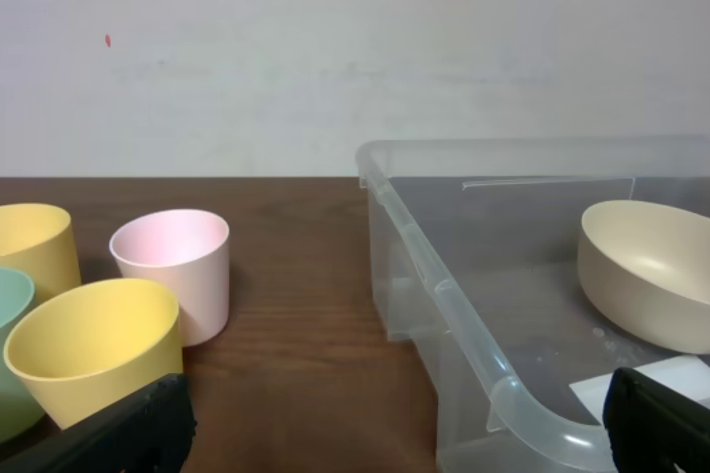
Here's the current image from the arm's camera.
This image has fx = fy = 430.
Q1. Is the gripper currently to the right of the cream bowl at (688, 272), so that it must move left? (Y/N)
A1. N

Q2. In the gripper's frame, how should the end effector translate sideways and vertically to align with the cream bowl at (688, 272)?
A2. 0.269 metres right, 0.124 metres down

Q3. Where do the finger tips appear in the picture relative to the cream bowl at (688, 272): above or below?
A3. below

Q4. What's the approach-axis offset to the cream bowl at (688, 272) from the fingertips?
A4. 0.266 metres

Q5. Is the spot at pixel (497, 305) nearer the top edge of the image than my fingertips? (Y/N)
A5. Y

